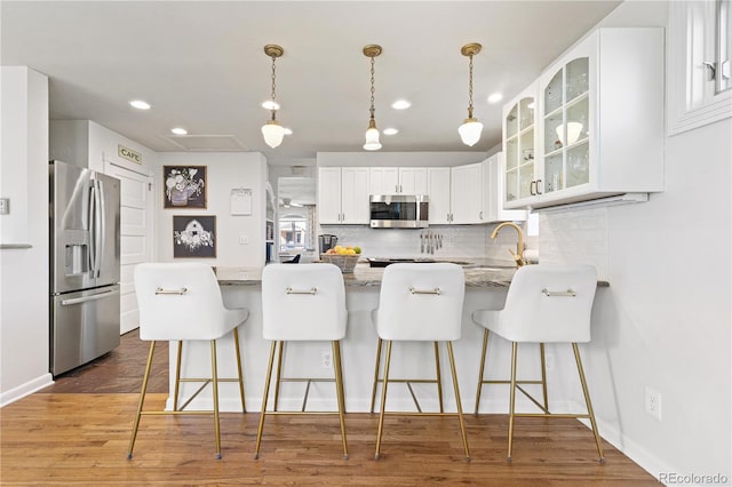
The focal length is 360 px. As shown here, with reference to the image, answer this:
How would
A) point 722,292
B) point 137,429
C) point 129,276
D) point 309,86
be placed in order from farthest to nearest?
point 129,276
point 309,86
point 137,429
point 722,292

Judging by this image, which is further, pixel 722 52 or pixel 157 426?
pixel 157 426

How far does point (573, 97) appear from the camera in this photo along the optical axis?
1931 millimetres

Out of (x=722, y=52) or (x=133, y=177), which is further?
(x=133, y=177)

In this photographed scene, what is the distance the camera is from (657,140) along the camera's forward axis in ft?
5.64

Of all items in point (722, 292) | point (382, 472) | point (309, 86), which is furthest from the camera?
point (309, 86)

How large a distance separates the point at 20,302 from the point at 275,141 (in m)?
2.26

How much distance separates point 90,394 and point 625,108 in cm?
377

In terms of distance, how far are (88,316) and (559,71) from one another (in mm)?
4101

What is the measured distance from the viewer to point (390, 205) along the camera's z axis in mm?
4848

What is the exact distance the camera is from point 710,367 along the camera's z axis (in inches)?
57.7

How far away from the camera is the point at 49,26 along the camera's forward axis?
86.7 inches

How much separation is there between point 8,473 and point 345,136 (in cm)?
388

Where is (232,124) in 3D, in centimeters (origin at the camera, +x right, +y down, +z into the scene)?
(-146, -131, 399)

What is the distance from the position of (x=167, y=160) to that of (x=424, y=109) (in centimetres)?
381

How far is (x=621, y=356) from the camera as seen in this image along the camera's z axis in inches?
76.4

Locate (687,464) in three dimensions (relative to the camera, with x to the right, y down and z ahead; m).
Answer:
(1.38, 0.95, 1.56)

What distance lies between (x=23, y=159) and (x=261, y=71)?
188cm

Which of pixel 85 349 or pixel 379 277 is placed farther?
pixel 85 349

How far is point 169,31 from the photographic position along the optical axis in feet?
7.30

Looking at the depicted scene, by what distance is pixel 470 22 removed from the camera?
2.13 meters

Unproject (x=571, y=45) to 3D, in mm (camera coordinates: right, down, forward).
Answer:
(1335, -1291, 2367)

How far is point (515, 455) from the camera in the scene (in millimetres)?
1877
